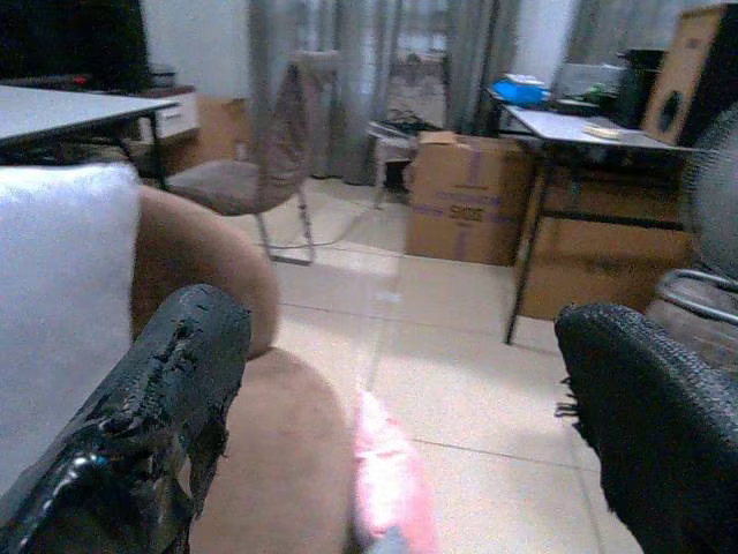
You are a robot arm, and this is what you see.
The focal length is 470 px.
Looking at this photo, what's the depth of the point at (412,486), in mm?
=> 706 mm
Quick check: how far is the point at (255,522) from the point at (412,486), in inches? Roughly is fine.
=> 10 in
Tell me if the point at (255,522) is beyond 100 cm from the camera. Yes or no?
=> no
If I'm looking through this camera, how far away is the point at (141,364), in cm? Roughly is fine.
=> 6 cm
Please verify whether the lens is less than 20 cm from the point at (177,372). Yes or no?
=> yes
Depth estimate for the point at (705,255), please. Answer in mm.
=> 1059 mm
